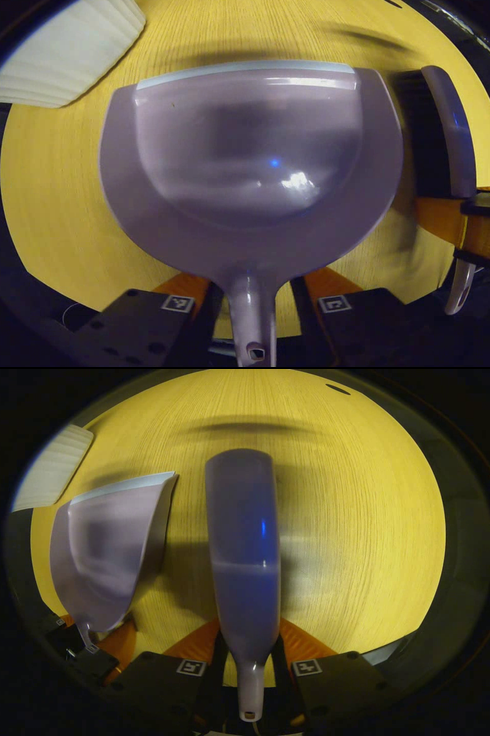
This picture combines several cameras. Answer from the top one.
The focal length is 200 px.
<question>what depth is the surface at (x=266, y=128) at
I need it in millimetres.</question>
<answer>approx. 130 millimetres</answer>
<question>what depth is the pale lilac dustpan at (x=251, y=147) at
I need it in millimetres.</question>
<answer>approx. 134 millimetres</answer>
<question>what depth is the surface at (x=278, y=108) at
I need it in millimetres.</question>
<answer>approx. 125 millimetres</answer>
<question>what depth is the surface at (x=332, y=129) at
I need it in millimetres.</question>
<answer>approx. 125 millimetres</answer>
